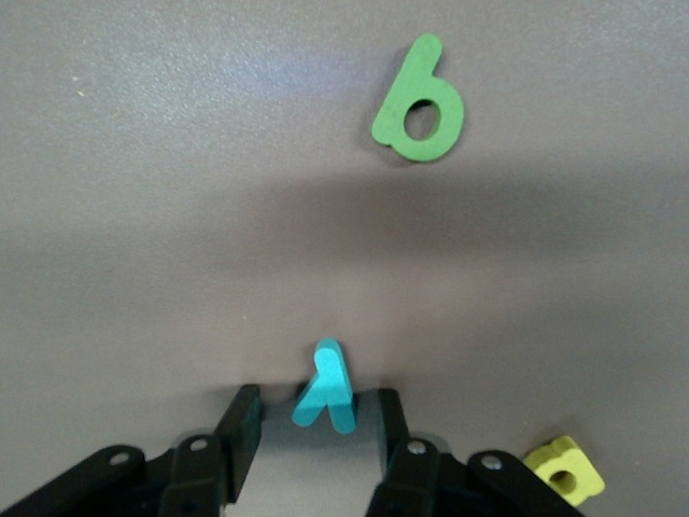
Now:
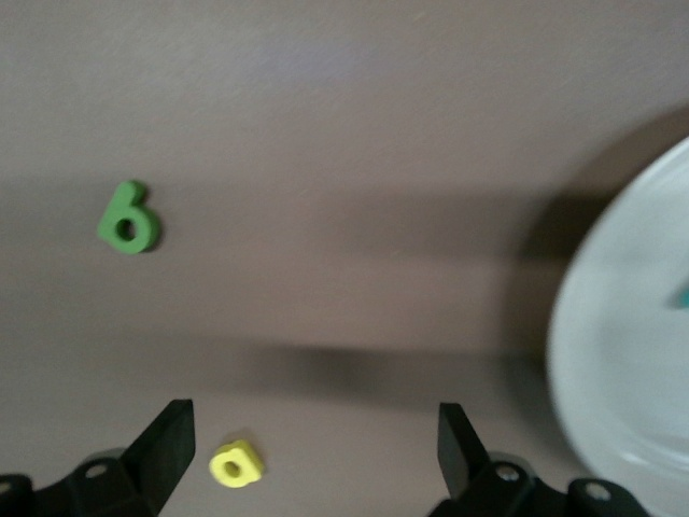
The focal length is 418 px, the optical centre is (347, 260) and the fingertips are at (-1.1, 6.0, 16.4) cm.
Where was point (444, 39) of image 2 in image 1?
out of view
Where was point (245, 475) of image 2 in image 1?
[583, 487]
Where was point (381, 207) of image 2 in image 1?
out of view
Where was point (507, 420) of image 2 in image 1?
out of view
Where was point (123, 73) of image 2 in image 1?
out of view
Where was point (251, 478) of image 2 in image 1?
[591, 490]
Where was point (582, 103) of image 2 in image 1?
out of view
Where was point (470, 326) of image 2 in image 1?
out of view
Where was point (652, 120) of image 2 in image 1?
out of view
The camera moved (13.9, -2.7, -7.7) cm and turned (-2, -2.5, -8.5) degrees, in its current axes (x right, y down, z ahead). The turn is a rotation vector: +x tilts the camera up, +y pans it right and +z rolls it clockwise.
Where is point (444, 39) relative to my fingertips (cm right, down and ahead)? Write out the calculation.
Same point in image 1: out of view, so can't triangulate
Estimated depth: about 16.8 cm
Right of the camera = (x - centre x) * depth / focal length = (444 - 347) * 16.8 / 418 = 3.9 cm
Down from the camera = (y - centre y) * depth / focal length = (39 - 260) * 16.8 / 418 = -8.9 cm
Offset = (right, down, depth) - fingertips = (3.9, -8.9, 16.8) - (-1.1, 6.0, 16.4) = (5.0, -14.9, 0.4) cm
Between the fingers? no
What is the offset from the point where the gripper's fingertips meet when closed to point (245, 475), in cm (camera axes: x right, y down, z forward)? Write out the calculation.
Same point in image 1: (583, 487)
Lens distortion: small
Corrected for the turn = (583, 487) rotated by (2, 2.5, 8.5) degrees = (567, 507)
Parallax in x = 567 - 245 = 322 px
Pixels from centre = 567 - 347 = 220 px
Depth = (focal length * move right - pixels from centre * move ahead) / parallax = (418 * 13.9 - 220 * (-7.7)) / 322 = (5810.2 - (-1694)) / 322 = 7504.2 / 322 = 23.3 cm
Right of the camera = (x - centre x) * depth / focal length = (245 - 347) * 23.3 / 418 = -5.7 cm
Down from the camera = (y - centre y) * depth / focal length = (475 - 260) * 23.3 / 418 = 12.0 cm
Offset = (right, down, depth) - fingertips = (-5.7, 12.0, 23.3) - (-1.1, 6.0, 16.4) = (-4.6, 6.0, 6.9) cm
Between the fingers? no
